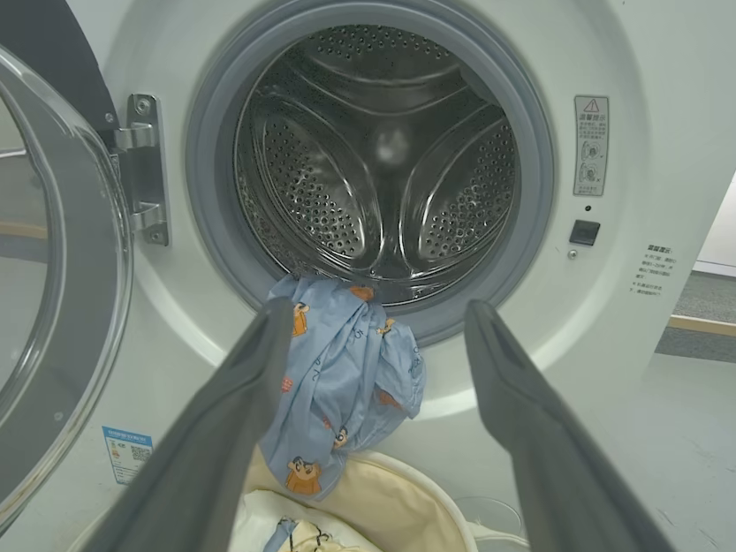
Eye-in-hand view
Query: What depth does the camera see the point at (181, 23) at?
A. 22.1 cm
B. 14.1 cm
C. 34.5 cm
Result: C.
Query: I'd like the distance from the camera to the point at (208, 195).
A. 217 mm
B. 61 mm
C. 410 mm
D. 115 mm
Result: C.
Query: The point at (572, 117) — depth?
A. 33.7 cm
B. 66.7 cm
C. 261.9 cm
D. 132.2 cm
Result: A.
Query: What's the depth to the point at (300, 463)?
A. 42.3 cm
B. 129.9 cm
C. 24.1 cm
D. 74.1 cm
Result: A.
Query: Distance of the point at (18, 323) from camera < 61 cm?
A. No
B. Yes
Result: B.
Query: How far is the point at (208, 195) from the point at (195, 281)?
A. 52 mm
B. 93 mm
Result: B.
